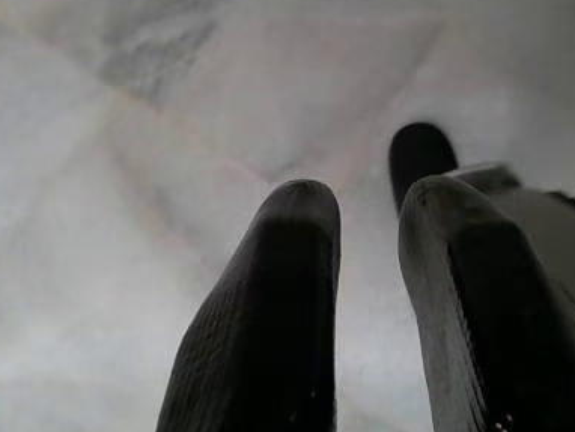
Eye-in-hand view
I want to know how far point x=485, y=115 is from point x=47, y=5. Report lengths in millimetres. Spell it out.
Five hundred two millimetres.
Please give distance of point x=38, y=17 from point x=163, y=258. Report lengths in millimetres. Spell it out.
Three hundred seven millimetres.
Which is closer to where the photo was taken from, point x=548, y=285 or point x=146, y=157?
Point x=548, y=285.
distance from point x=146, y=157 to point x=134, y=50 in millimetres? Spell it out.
One hundred twenty millimetres.
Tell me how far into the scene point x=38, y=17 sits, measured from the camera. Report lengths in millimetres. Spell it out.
Six hundred ninety millimetres.
